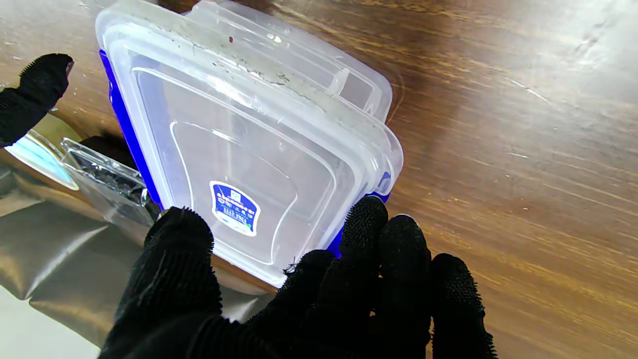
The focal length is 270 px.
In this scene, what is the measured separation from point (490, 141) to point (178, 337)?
0.553 ft

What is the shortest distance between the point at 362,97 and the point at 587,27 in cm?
9.4

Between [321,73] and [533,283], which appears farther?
[533,283]

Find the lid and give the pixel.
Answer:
(239,149)

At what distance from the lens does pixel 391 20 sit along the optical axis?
12.9 cm

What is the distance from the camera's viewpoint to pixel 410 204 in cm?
21.0

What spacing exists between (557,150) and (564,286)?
131 mm

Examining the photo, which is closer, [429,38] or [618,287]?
[429,38]

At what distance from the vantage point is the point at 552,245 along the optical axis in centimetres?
18.2

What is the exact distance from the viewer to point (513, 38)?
115 millimetres

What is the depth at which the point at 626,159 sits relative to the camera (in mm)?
129

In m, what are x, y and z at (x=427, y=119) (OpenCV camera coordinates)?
(0.066, -0.041, 0.157)

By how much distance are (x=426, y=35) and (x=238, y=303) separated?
1.786 ft

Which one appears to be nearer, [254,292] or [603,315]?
[603,315]

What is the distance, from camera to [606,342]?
0.228 m

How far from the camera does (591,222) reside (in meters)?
0.159

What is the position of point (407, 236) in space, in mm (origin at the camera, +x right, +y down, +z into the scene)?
(33, 16, 94)

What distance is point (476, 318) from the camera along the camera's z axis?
8.7cm
